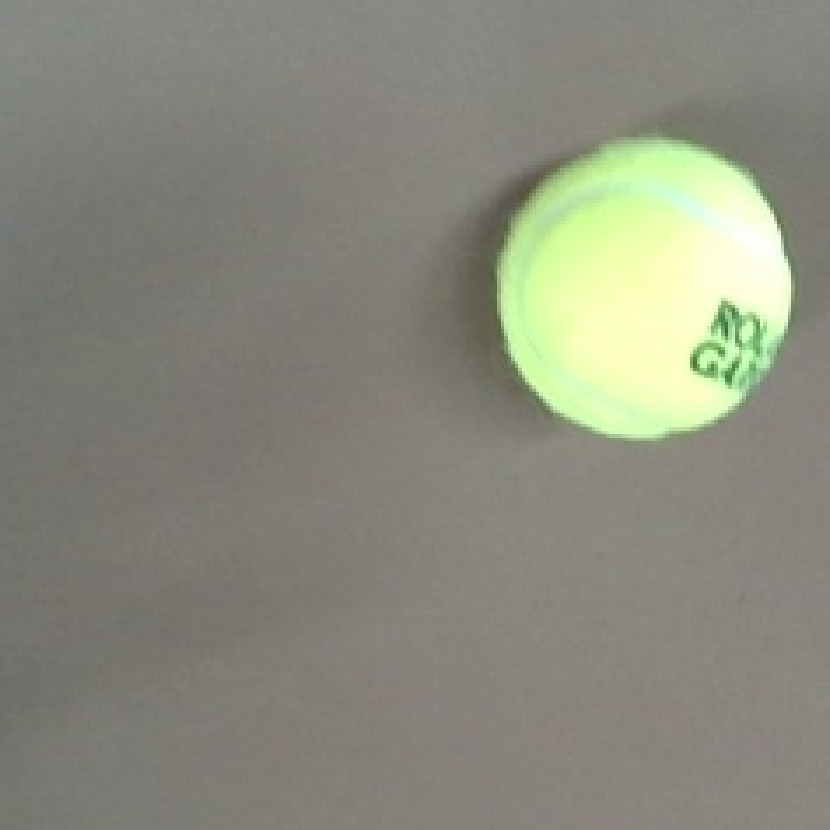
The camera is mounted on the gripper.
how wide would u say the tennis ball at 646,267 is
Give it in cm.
6.8 cm
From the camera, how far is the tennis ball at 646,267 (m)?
0.300 m
